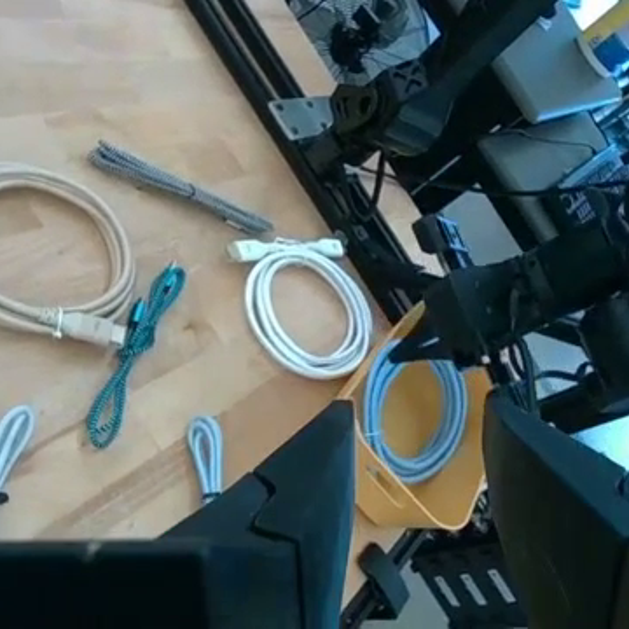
Question: If this photo were flipped horizontally, which side would the yellow basket at column 442, row 500 be on, right or left?
Answer: Left

Question: Would the yellow basket at column 442, row 500 have to move rightward in the picture to reach its centre?
Answer: No

